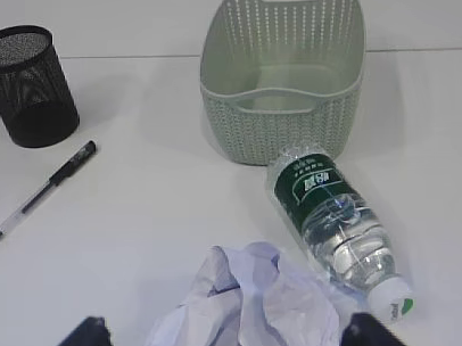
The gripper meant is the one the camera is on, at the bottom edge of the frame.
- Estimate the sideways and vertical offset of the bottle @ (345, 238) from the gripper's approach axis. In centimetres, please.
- 9.8 centimetres to the right and 11.9 centimetres down.
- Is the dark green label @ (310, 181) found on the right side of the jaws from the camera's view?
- Yep.
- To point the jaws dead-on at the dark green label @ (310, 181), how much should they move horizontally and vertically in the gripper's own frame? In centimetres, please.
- 7.8 centimetres to the right and 9.1 centimetres down.
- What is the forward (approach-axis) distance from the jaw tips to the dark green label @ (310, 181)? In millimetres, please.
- 325 millimetres.
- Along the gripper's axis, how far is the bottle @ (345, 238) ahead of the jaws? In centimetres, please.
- 27.6 centimetres.
